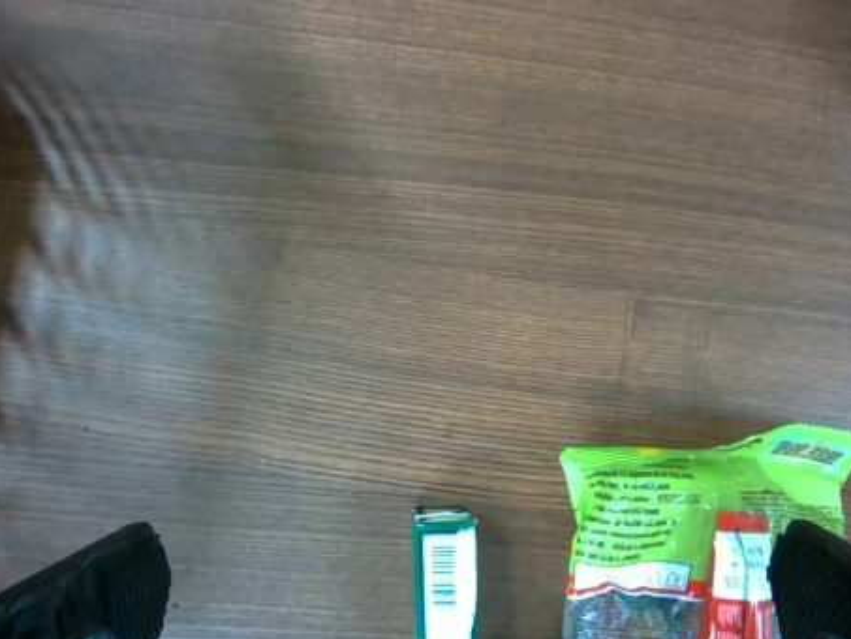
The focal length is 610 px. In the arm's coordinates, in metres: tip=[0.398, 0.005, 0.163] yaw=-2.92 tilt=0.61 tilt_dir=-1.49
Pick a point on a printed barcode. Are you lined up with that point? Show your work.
Printed barcode: at (444, 551)
Spot straight below the gripper: (432, 472)
Error right in the picture ~ 0.004 m
Error up in the picture ~ -0.028 m
Picture right, in the arm's axes = (cos(yaw), sin(yaw)) = (cos(-2.92), sin(-2.92)) = (-0.976, -0.220)
Picture up, in the arm's axes = (-sin(yaw), cos(yaw)) = (0.220, -0.976)
Move = error right * picture right + error up * picture up = 0.004 * (-0.976, -0.220) + (-0.028) * (0.220, -0.976) = (-0.010, 0.026) m
New position = tip + move = (0.398, 0.005) + (-0.010, 0.026) = (0.388, 0.031) m
Length of the move = sqrt((-0.010)**2 + 0.026**2) = 0.028 m
Lined up (within 0.02 m)? 0.028 >= 0.02, so no
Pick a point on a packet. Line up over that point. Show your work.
Packet: at (652, 495)
Spot straight below the gripper: (432, 472)
Error right in the picture ~ 0.086 m
Error up in the picture ~ -0.006 m
Picture right, in the arm's axes = (cos(yaw), sin(yaw)) = (cos(-2.92), sin(-2.92)) = (-0.976, -0.220)
Picture up, in the arm's axes = (-sin(yaw), cos(yaw)) = (0.220, -0.976)
Move = error right * picture right + error up * picture up = 0.086 * (-0.976, -0.220) + (-0.006) * (0.220, -0.976) = (-0.085, -0.013) m
New position = tip + move = (0.398, 0.005) + (-0.085, -0.013) = (0.313, -0.008) m
Length of the move = sqrt((-0.085)**2 + (-0.013)**2) = 0.086 m
Lined up to begin with (within 0.02 m)? 0.086 >= 0.02, so no
